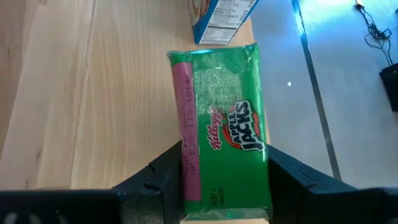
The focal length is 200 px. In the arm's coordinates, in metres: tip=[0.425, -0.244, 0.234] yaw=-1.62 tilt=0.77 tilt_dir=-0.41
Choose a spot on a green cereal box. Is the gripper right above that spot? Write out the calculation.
Green cereal box: pixel (223, 127)
Where the gripper would land: (222, 146)
Gap right in the image ≈ -0.013 m
Gap up in the image ≈ 0.001 m
Image right, in the arm's axes = (cos(yaw), sin(yaw)) = (cos(-1.62), sin(-1.62)) = (-0.049, -0.999)
Image up, in the arm's axes = (-sin(yaw), cos(yaw)) = (0.999, -0.049)
Move = gap right × image right + gap up × image up = -0.013 × (-0.049, -0.999) + 0.001 × (0.999, -0.049) = (0.002, 0.013) m
New position = tip + move = (0.425, -0.244) + (0.002, 0.013) = (0.427, -0.231) m
Length of the move = √(0.002² + 0.013²) = 0.013 m
Lined up (within 0.02 m)? 0.013 < 0.02, so yes
